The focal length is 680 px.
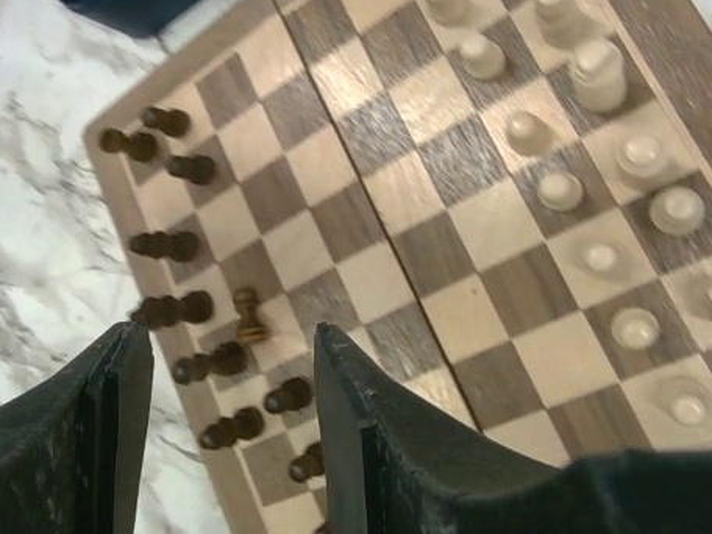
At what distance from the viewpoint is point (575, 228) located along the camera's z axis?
0.285m

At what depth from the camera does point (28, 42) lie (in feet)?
1.413

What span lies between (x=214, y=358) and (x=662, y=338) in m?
0.189

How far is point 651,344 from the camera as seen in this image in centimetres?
27.6

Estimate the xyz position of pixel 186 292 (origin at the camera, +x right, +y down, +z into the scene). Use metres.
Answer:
(-0.089, 0.014, 0.346)

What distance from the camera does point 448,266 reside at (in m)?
0.304

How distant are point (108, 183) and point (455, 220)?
201mm

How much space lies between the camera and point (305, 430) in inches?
13.03

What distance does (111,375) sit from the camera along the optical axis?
105mm

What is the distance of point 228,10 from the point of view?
1.123ft

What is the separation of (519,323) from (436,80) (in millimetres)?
111

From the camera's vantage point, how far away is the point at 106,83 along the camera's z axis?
406 mm

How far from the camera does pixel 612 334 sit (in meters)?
0.276

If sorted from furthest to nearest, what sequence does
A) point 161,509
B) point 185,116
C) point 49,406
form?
point 161,509, point 185,116, point 49,406

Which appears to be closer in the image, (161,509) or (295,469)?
(295,469)

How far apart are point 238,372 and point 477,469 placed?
0.921 ft

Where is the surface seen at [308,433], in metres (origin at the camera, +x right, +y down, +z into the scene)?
(-0.024, 0.081, 0.331)

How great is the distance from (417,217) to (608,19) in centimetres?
10.8

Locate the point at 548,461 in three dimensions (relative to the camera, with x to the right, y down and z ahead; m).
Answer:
(0.076, 0.079, 0.290)

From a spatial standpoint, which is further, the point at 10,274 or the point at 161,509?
the point at 10,274

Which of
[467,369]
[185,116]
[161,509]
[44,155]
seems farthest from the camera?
[44,155]

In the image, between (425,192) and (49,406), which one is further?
(425,192)

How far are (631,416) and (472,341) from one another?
0.065 m
